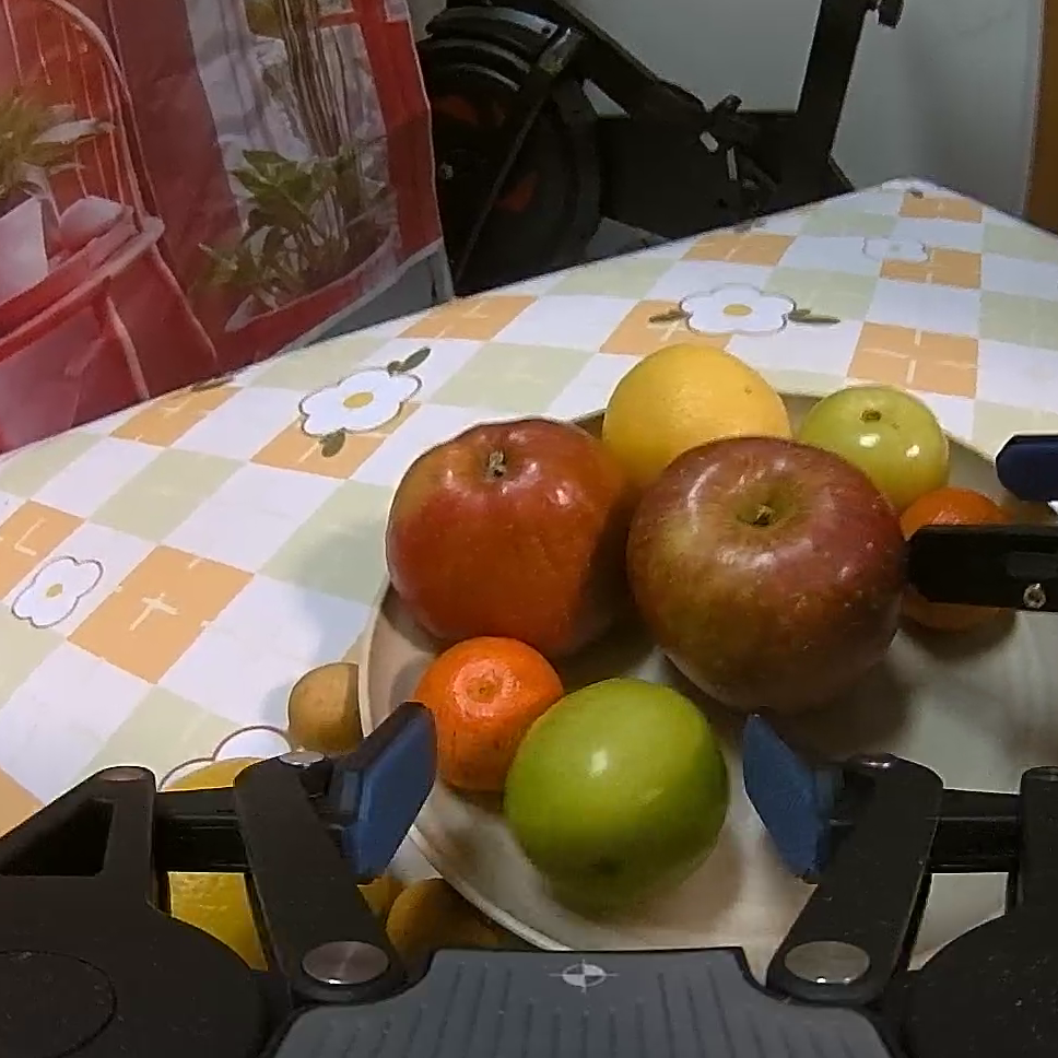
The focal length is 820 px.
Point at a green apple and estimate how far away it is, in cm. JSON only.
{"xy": [616, 789], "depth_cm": 14.0}
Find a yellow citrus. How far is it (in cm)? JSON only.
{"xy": [690, 394], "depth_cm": 21.9}
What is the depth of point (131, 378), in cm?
80.8
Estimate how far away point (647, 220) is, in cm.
122.9
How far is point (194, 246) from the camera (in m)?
0.84
